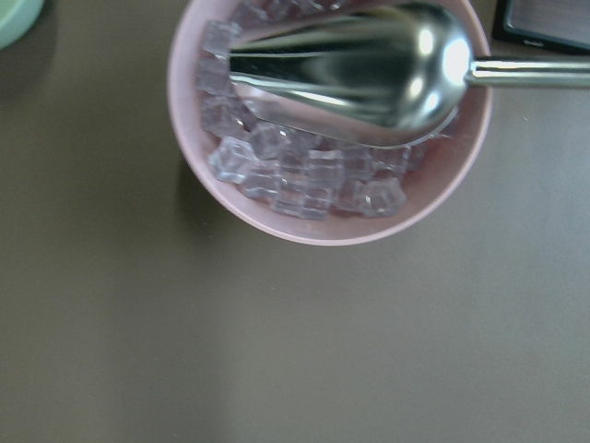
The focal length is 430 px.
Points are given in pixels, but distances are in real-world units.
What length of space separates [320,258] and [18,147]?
0.852 feet

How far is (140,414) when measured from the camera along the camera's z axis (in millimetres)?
348

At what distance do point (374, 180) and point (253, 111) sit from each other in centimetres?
9.6

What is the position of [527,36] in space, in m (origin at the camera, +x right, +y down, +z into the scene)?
(0.197, -0.157, 0.362)

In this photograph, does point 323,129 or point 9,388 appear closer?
point 323,129

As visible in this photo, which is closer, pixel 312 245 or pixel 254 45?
pixel 254 45

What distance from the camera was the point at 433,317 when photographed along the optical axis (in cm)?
36.7

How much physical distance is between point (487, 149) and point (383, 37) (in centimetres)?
17.5

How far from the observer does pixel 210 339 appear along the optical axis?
352mm

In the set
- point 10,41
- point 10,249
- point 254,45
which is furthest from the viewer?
point 10,249

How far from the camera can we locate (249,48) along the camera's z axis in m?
0.270

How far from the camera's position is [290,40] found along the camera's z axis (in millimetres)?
263

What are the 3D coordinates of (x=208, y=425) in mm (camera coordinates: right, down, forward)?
(-72, 170, 352)

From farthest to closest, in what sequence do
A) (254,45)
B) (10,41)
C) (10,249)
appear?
(10,249)
(10,41)
(254,45)

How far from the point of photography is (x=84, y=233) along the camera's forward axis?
34.5 cm

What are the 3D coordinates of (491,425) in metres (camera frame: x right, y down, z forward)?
(0.170, 0.178, 0.369)

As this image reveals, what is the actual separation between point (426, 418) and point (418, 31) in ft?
1.004

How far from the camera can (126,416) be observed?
1.139 feet

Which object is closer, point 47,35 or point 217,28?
point 217,28

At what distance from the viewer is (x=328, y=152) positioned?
296mm

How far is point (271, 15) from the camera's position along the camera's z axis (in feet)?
0.943

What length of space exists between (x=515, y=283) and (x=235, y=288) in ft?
0.796

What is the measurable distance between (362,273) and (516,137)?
180 millimetres
